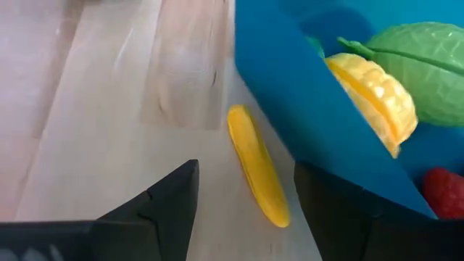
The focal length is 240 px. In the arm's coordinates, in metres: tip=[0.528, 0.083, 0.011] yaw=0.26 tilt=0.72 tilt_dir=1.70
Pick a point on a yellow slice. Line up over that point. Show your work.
Yellow slice: pixel (249, 144)
Where the gripper would land: (251, 172)
Gap right in the image ≈ -0.001 m
Gap up in the image ≈ 0.013 m
Image right, in the arm's axes = (cos(yaw), sin(yaw)) = (cos(0.26), sin(0.26)) = (0.966, 0.257)
Image up, in the arm's axes = (-sin(yaw), cos(yaw)) = (-0.257, 0.966)
Move = gap right × image right + gap up × image up = -0.001 × (0.966, 0.257) + 0.013 × (-0.257, 0.966) = (-0.004, 0.012) m
Target = tip + move = (0.528, 0.083) + (-0.004, 0.012) = (0.524, 0.095) m
Length of the move = √((-0.004)² + 0.012²) = 0.013 m
Lined up to begin with (within 0.02 m)? 0.013 < 0.02, so yes
